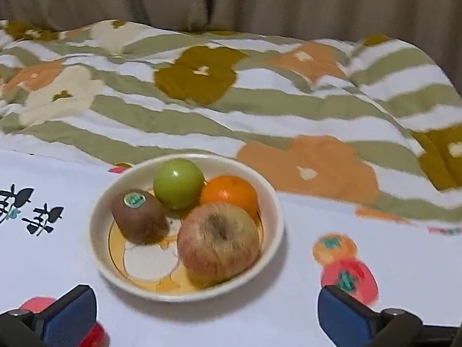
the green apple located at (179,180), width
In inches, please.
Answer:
2 inches
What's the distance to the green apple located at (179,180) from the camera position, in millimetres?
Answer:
407 millimetres
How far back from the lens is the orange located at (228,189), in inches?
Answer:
15 inches
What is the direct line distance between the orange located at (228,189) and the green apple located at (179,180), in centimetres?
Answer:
5 centimetres
